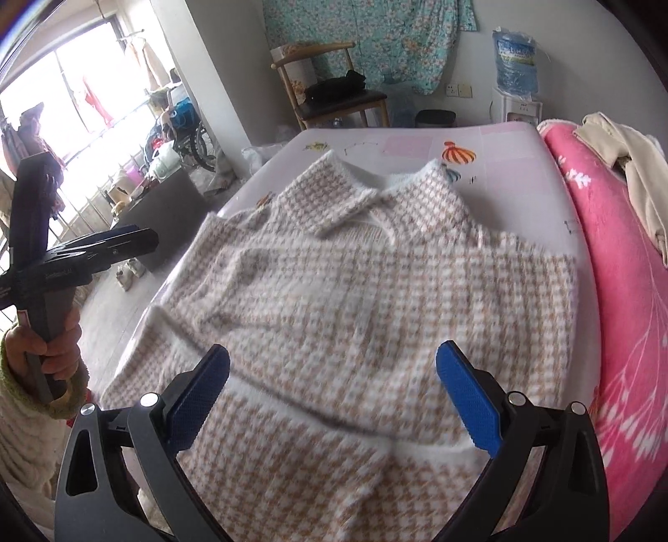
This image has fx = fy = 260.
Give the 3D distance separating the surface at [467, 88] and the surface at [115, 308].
267.0 cm
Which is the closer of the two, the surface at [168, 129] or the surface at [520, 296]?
the surface at [520, 296]
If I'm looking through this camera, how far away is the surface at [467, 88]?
108.9 cm
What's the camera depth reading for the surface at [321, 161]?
34.6 cm
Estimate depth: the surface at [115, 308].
126.9 cm
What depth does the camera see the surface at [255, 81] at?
122.0 cm
